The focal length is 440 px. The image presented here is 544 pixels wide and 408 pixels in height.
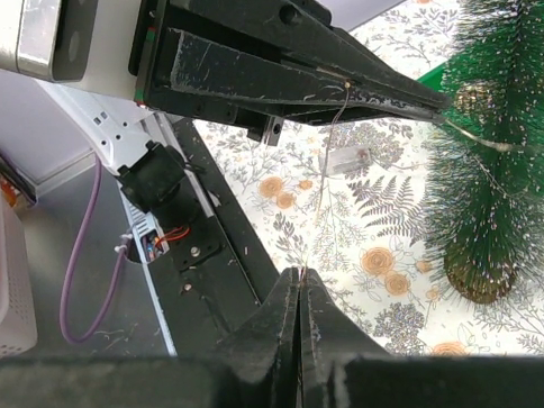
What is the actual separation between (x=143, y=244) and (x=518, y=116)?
0.552 metres

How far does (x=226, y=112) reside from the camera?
0.210 meters

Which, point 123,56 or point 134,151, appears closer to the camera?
point 123,56

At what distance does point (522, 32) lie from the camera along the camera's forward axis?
0.306 m

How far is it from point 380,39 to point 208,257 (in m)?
0.520

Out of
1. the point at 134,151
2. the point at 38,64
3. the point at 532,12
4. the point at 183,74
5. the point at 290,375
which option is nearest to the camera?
the point at 290,375

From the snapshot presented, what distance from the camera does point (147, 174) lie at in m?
0.585

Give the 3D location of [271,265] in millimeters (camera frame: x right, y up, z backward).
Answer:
(0, -84, -596)

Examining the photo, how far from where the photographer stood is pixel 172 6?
0.166 metres

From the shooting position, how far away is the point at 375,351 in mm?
74

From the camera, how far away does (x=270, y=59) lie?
18.5cm

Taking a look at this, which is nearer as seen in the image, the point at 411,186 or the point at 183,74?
the point at 183,74

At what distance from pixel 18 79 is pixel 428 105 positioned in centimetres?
78.7

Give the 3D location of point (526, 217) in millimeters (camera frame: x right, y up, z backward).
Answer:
(219, -11, -362)

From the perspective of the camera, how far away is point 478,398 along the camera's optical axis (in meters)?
0.030

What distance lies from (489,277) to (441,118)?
27.3 centimetres

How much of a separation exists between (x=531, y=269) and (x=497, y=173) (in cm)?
18.3

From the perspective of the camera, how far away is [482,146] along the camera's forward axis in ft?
1.163

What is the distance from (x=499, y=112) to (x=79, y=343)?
0.589 m

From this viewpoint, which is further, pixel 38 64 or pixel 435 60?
pixel 435 60

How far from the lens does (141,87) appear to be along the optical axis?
17.6cm

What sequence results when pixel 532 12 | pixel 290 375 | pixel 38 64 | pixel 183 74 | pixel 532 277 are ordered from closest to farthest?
pixel 290 375 → pixel 38 64 → pixel 183 74 → pixel 532 12 → pixel 532 277

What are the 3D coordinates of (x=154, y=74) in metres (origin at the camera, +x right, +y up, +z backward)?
(-0.044, 0.049, -0.172)
